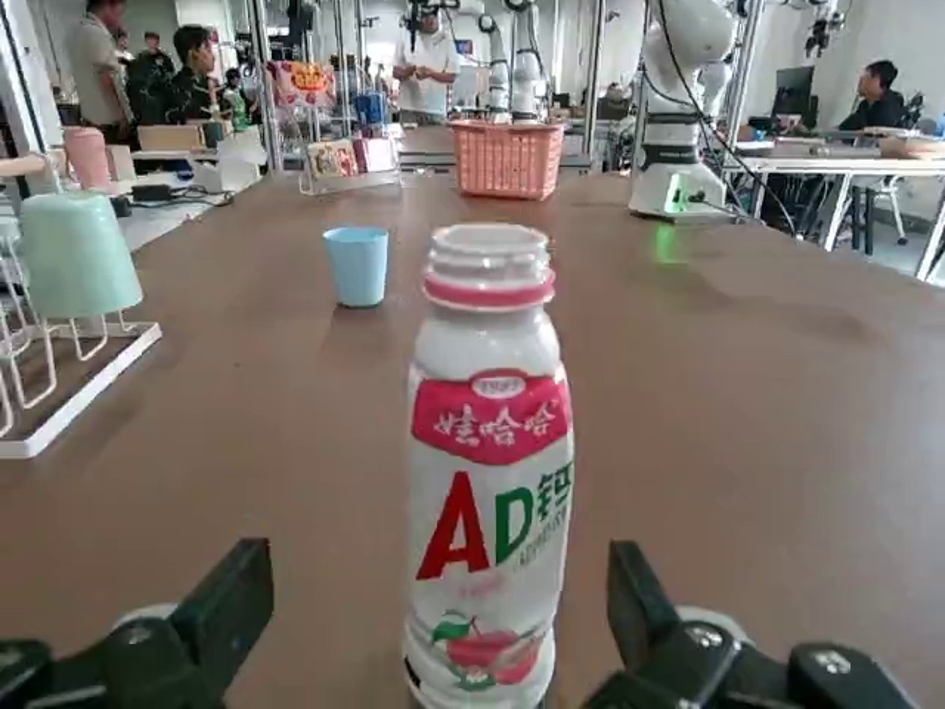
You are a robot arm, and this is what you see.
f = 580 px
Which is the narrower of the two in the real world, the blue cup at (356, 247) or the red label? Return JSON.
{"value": "red label"}
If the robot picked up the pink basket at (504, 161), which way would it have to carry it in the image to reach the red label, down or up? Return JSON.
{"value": "down"}
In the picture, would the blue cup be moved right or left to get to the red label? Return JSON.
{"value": "right"}
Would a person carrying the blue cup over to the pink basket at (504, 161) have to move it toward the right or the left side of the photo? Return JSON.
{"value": "right"}
